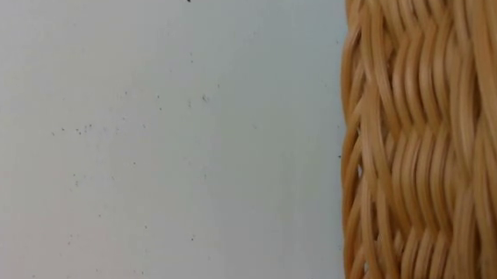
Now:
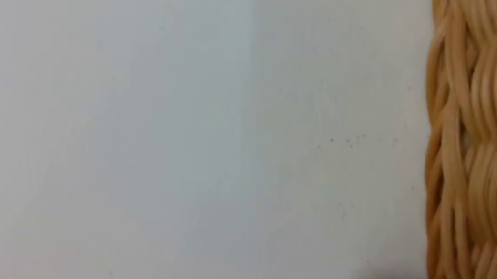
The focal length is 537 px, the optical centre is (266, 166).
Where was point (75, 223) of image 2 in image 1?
out of view
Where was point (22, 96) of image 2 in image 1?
out of view
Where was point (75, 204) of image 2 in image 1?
out of view
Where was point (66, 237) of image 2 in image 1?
out of view
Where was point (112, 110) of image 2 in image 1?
out of view
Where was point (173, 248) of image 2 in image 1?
out of view
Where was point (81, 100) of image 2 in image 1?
out of view
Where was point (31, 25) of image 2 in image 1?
out of view
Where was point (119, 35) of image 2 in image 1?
out of view
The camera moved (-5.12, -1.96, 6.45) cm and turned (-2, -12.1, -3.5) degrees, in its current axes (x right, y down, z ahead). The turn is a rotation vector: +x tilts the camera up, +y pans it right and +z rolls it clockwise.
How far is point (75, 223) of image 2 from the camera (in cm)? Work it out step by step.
In image 1: out of view, so can't triangulate
Estimated depth ≈ 13.4 cm
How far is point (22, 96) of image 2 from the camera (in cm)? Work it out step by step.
In image 1: out of view, so can't triangulate
Estimated depth ≈ 12.8 cm
